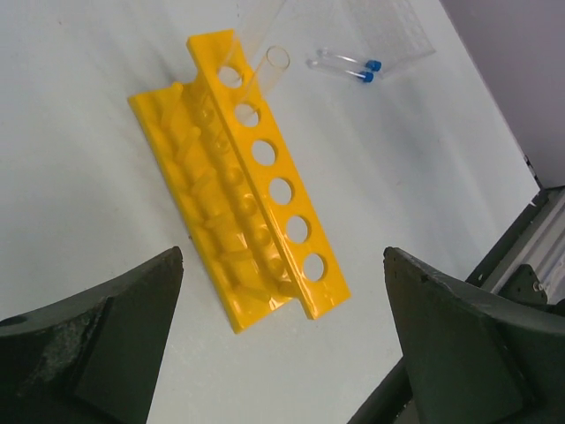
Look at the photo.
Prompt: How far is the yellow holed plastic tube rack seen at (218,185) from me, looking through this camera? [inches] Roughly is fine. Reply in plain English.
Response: 12 inches from the camera.

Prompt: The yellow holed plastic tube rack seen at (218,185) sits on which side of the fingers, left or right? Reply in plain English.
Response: I'm going with left.

